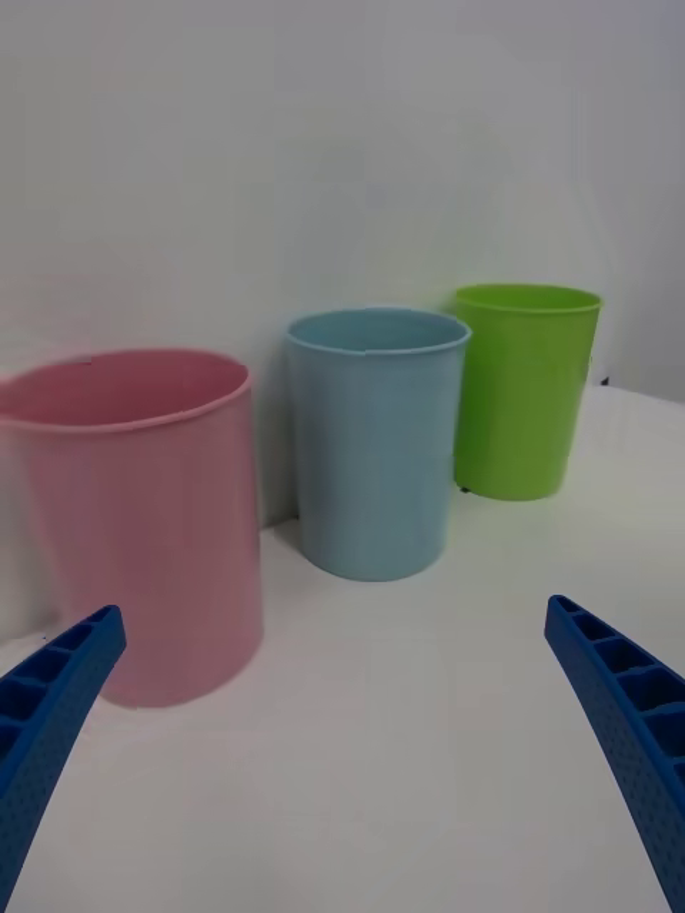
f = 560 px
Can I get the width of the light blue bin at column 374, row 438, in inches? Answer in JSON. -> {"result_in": 5.8}
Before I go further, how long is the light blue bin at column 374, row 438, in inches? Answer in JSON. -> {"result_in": 10.7}
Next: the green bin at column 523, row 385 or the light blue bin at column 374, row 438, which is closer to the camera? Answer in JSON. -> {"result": "light blue bin"}
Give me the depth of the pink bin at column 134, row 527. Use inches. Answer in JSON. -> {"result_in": 13.3}
